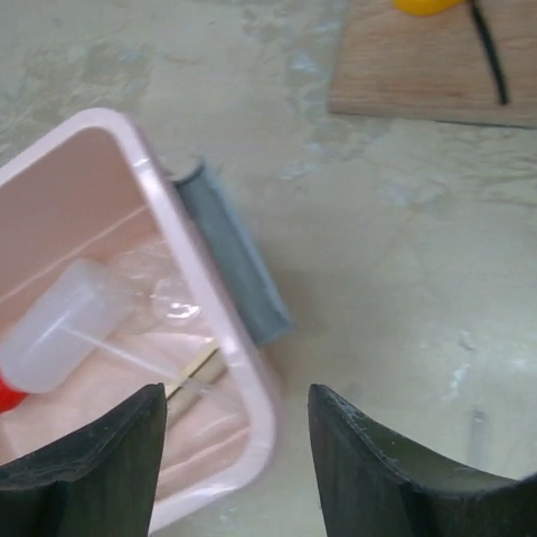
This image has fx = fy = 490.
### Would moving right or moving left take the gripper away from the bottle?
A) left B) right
B)

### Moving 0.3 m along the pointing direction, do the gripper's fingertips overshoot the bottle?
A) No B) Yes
B)

